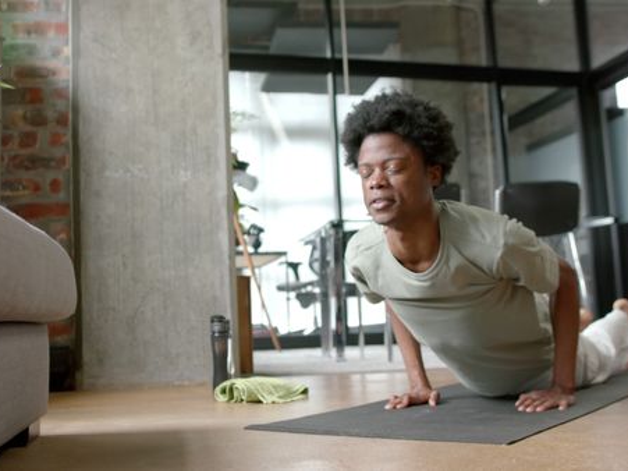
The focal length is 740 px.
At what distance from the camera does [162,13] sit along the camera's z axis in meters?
3.25

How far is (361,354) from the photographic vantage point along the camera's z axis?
4615 millimetres

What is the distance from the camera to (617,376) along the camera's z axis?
2.88 metres

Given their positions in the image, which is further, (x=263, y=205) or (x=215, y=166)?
(x=263, y=205)

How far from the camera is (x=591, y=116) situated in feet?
24.4

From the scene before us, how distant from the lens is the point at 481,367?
7.11 ft

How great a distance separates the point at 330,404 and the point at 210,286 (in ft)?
3.37

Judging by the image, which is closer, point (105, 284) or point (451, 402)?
point (451, 402)

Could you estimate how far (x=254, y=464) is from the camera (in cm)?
130

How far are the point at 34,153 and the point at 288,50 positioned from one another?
3.82 meters

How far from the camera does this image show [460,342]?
206 centimetres

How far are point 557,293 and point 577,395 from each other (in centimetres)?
43

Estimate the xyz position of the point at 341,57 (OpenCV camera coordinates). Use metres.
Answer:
(0.25, -1.59, 6.68)

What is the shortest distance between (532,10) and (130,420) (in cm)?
674

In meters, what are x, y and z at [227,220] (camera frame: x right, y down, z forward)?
(-0.37, -0.06, 3.19)

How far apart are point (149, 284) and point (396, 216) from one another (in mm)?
1560

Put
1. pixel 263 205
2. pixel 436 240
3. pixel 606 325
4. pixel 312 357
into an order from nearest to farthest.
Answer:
1. pixel 436 240
2. pixel 606 325
3. pixel 312 357
4. pixel 263 205

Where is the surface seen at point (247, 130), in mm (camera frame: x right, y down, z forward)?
(-585, -918, 6465)

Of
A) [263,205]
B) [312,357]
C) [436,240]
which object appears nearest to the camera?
[436,240]

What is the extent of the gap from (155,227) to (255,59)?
364 cm

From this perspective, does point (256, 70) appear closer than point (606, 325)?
No

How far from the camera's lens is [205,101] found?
10.6ft

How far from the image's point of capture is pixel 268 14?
21.8 feet
